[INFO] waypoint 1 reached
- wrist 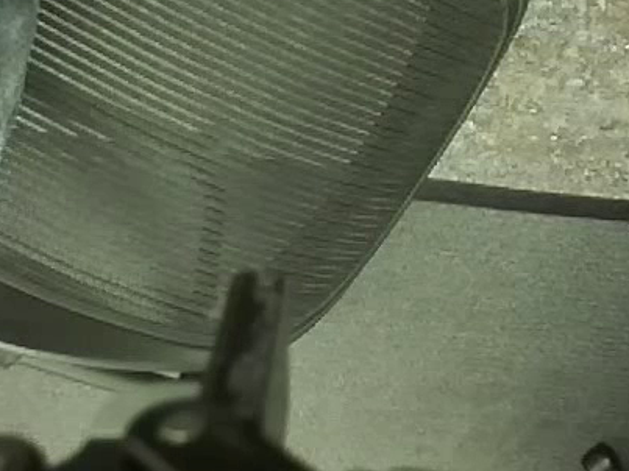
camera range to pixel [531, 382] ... 177 centimetres
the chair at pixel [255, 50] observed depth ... 95 centimetres
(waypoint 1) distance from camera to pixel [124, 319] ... 103 centimetres
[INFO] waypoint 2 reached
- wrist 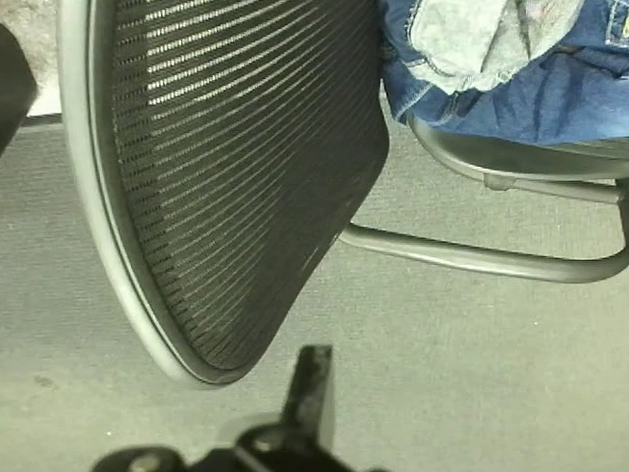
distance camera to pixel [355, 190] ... 75 centimetres
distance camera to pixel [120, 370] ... 208 centimetres
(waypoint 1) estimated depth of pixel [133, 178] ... 100 centimetres
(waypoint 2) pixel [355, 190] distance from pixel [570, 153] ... 34 centimetres
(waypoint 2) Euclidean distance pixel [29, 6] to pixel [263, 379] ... 110 centimetres
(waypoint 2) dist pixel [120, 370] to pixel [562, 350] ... 124 centimetres
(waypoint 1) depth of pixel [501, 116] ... 150 centimetres
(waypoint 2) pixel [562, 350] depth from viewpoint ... 177 centimetres
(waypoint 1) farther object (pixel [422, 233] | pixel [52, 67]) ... pixel [422, 233]
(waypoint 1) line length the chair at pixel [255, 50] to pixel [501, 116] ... 63 centimetres
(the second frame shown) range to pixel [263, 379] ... 202 centimetres
